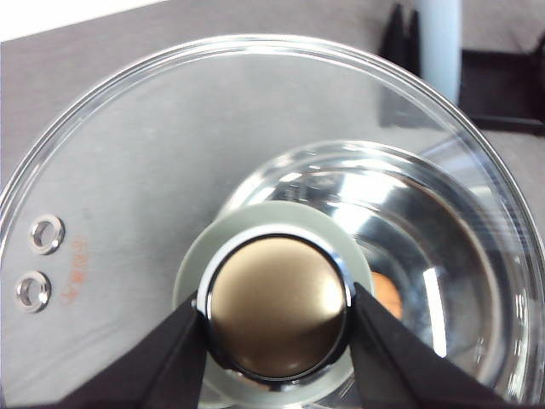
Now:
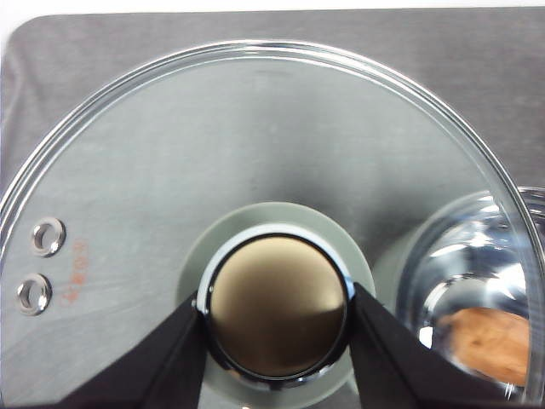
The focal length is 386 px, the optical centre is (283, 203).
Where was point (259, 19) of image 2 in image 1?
[59, 36]
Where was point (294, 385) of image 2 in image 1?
moved
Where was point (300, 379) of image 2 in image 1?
moved
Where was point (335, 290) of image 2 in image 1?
moved
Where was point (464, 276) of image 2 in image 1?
hidden
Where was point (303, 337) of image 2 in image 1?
moved
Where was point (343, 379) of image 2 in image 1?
moved
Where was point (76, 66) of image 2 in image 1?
out of view
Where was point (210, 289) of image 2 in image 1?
moved
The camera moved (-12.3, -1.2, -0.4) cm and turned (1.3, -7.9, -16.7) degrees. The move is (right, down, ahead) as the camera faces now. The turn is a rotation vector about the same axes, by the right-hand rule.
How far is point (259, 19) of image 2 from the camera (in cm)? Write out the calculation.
In image 1: (59, 36)
Lens distortion: small
Corrected for the turn = (59, 36) rotated by (-1.3, 7.9, 16.7) degrees = (177, 9)
Disparity in x = 177 - 259 = -82 px
Pixels from centre = 177 - 283 = -106 px
Depth = (focal length * move right - pixels from centre * move ahead) / disparity = (386 * (-12.3) - (-106) * (-0.4)) / (-82) = (-4747.8 - 42.4) / (-82) = -4790.2 / (-82) = 58.4 cm
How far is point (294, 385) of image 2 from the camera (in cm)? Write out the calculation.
In image 1: it moved, so can't triangulate
Depth ~ 10.6 cm
